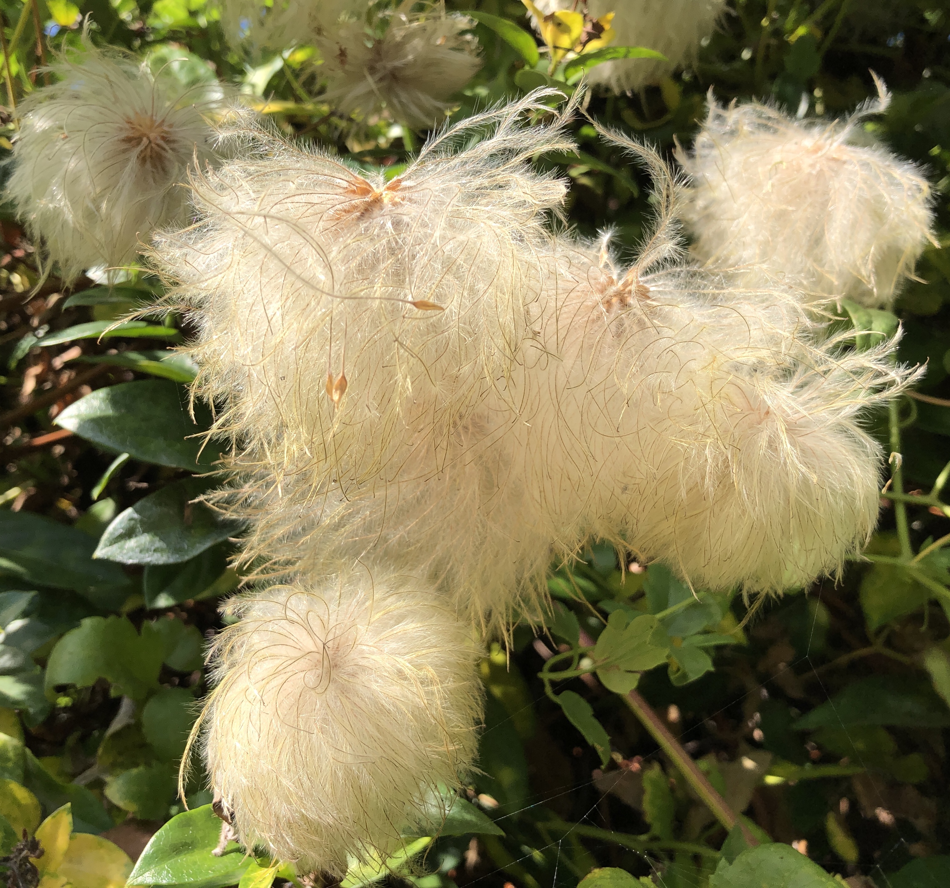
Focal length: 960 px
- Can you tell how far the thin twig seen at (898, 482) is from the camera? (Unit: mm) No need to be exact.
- 214 millimetres
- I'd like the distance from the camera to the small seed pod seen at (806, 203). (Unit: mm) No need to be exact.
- 205 millimetres
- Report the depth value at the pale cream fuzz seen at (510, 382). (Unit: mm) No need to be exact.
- 151 millimetres
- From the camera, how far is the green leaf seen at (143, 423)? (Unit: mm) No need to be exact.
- 201 millimetres
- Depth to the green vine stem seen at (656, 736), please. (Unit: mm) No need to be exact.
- 205 millimetres
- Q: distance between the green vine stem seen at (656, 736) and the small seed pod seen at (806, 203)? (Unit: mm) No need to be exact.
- 118 millimetres
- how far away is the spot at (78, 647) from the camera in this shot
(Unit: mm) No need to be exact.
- 199 millimetres
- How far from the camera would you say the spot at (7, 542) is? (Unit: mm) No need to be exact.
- 218 millimetres
